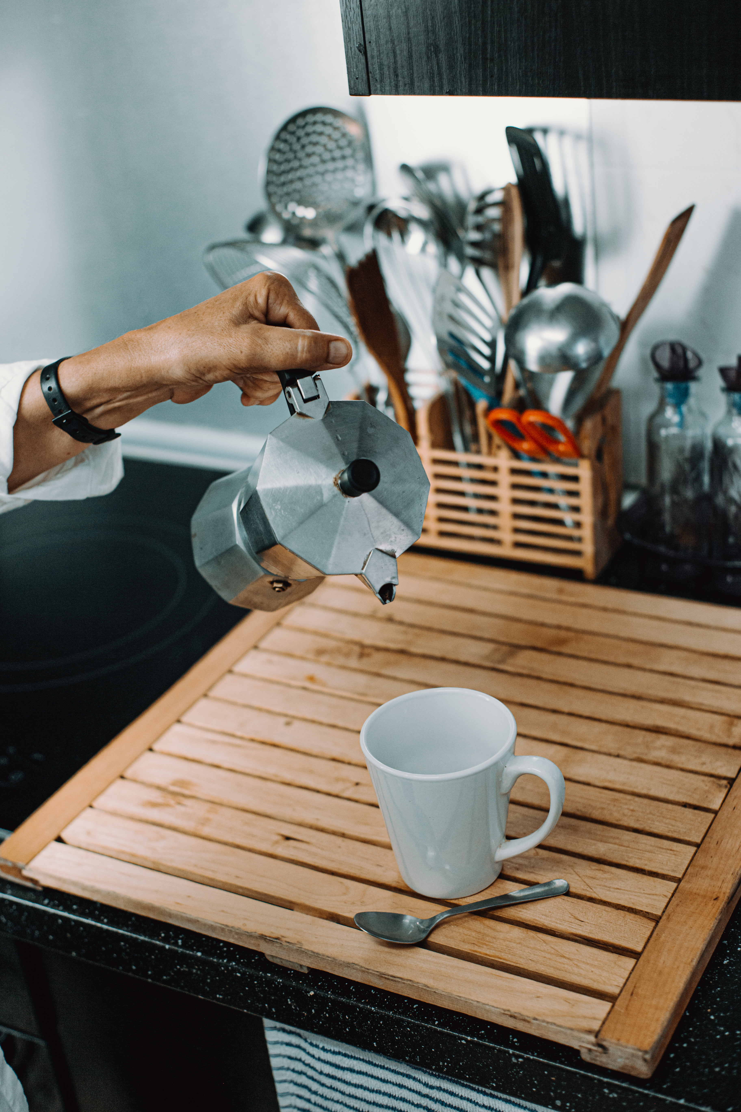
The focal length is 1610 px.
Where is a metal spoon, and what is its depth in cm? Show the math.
Location: (423, 925)
Edges: (361, 930), (568, 887)
Span in the image = √((568 - 361)² + (930 - 887)²) = 211 px
True span ≈ 13.0 cm
Distance from the camera = focal length · true span / span in the image = 1610 · 13.0 / 211 = 99.2 cm
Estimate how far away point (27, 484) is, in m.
1.164
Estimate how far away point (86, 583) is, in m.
1.479
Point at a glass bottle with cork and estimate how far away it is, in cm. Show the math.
Location: (678, 454)
Edges: (673, 340), (680, 552)
Span in the image = √((680 - 673)² + (552 - 340)²) = 212 px
True span ≈ 17.5 cm
Distance from the camera = focal length · true span / span in the image = 1610 · 17.5 / 212 = 132.9 cm
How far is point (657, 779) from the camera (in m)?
1.084
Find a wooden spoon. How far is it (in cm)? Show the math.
Location: (510, 264)
Edges: (508, 404), (510, 181)
Span in the image = √((510 - 508)² + (404 - 181)²) = 223 px
True span ≈ 18.4 cm
Distance from the camera = focal length · true span / span in the image = 1610 · 18.4 / 223 = 132.8 cm
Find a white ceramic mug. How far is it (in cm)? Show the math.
Location: (451, 787)
Edges: (427, 690), (476, 890)
Span in the image = √((476 - 427)² + (890 - 690)²) = 206 px
True span ≈ 12.8 cm
Distance from the camera = focal length · true span / span in the image = 1610 · 12.8 / 206 = 100.0 cm
